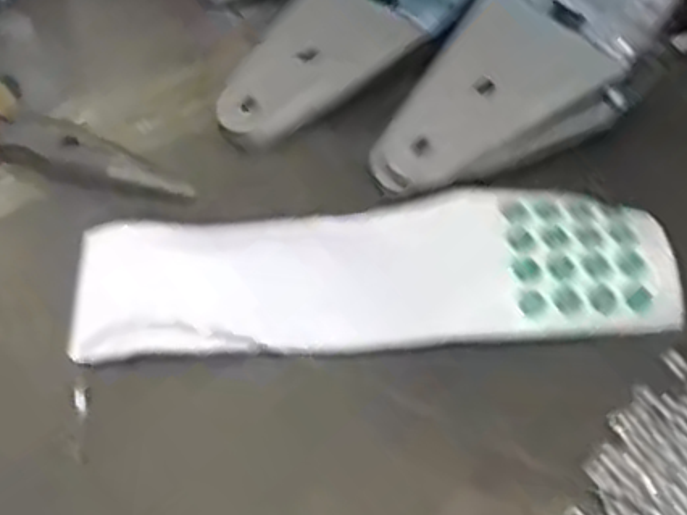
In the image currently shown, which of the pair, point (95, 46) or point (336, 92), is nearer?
point (336, 92)

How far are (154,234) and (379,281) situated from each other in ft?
0.297

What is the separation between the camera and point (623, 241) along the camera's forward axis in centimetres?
41.3

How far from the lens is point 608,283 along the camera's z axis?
1.331 ft

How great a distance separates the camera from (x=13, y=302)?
1.370 ft

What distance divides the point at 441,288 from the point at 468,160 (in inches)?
2.28

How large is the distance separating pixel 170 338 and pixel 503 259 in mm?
126

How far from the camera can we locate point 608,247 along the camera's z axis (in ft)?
1.346

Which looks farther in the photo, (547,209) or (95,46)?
(95,46)

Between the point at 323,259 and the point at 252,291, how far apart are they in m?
0.030

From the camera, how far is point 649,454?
14.57 inches

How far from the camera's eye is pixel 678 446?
0.371 m

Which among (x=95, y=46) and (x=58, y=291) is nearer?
(x=58, y=291)

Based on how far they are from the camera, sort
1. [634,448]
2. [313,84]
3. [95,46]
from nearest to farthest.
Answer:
[634,448]
[313,84]
[95,46]

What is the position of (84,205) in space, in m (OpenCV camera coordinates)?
(-0.103, -0.021, 0.433)

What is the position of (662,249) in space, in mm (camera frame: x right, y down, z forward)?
(120, -3, 414)

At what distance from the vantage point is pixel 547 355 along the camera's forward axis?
39.6 centimetres

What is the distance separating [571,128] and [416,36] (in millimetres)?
80

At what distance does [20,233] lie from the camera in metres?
0.430

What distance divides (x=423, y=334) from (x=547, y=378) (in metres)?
0.046

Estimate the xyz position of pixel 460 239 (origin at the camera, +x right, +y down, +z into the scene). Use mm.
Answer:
(44, -7, 414)

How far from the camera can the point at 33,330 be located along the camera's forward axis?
41.6 centimetres

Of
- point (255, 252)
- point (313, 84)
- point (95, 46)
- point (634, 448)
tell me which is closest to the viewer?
point (634, 448)
